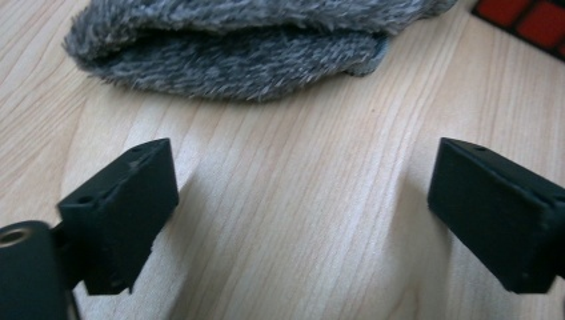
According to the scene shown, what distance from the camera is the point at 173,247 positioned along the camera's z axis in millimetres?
93

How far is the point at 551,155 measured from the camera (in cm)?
10.7

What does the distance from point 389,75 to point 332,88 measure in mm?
25

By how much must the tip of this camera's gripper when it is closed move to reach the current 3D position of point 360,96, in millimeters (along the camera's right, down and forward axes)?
(21, -27, 4)

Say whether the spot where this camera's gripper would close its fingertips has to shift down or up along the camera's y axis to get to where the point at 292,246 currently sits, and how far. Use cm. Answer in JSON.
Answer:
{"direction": "down", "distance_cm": 2.6}

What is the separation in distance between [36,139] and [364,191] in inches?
4.82

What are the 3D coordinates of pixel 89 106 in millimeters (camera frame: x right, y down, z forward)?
(-76, -21, 113)

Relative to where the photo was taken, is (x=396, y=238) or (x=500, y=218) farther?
(x=396, y=238)

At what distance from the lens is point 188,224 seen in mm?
96

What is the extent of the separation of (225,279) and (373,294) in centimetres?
4.6

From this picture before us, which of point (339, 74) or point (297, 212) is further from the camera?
point (339, 74)

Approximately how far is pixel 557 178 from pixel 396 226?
0.06 meters

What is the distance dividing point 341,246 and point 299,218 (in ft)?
0.05

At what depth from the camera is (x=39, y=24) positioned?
13.0 cm

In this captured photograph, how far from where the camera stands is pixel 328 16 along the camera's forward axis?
98 millimetres

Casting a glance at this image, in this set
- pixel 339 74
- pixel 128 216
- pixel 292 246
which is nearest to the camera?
pixel 128 216

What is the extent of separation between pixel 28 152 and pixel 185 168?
0.06m

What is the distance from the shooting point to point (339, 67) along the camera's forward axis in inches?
4.24

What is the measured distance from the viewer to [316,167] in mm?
104

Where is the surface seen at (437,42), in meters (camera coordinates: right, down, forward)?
(0.069, -0.053, 0.128)

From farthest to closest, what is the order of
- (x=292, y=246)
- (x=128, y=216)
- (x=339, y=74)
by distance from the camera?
(x=339, y=74) → (x=292, y=246) → (x=128, y=216)

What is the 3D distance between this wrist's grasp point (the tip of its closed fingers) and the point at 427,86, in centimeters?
6.0

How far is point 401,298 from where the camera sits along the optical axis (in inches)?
3.46

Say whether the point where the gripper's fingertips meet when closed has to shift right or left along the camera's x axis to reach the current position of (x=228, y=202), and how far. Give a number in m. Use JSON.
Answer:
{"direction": "left", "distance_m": 0.028}

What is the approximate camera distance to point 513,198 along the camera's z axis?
0.06m

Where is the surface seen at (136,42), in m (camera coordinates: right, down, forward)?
(-0.049, -0.040, 0.096)

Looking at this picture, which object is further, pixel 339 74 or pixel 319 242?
pixel 339 74
